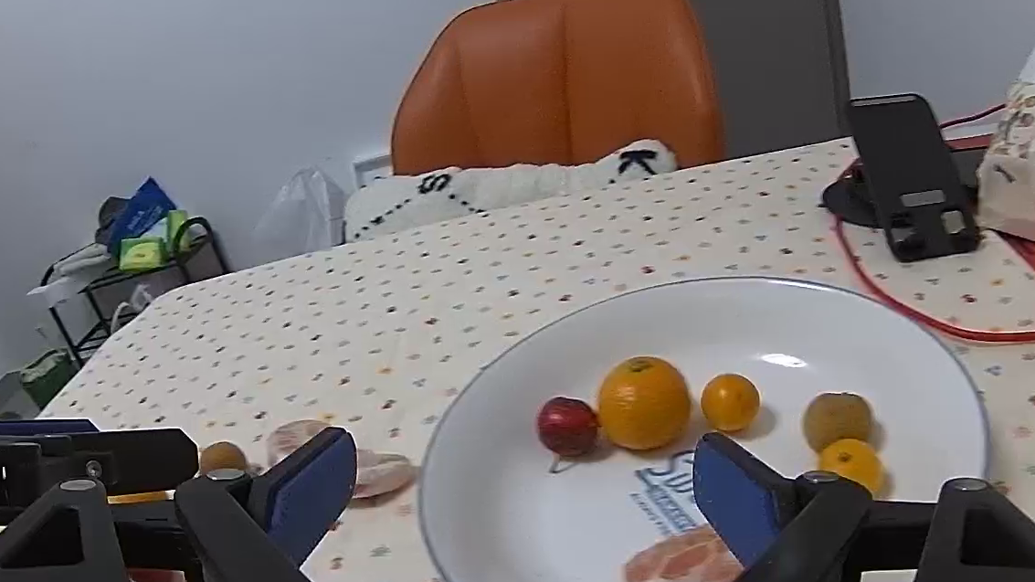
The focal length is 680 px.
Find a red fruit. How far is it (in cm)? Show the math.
Pixel: (565, 422)
Endpoints: (536, 427), (598, 427)
Span in the image = 598 - 536 = 62 px
True span ≈ 2.6 cm
Depth = focal length * true span / span in the image = 680 * 2.6 / 62 = 28.5 cm
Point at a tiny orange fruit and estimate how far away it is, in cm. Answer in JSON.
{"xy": [844, 450], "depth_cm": 21.4}
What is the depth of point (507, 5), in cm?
92.6
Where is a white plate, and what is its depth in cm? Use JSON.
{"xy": [529, 545], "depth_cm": 24.3}
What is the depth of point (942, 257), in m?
0.351
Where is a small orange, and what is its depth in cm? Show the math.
Pixel: (646, 401)
Endpoints: (630, 358), (656, 448)
Span in the image = sqrt((656 - 630)^2 + (448 - 358)^2) = 94 px
True span ≈ 3.8 cm
Depth = focal length * true span / span in the image = 680 * 3.8 / 94 = 27.5 cm
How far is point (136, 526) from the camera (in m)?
0.077
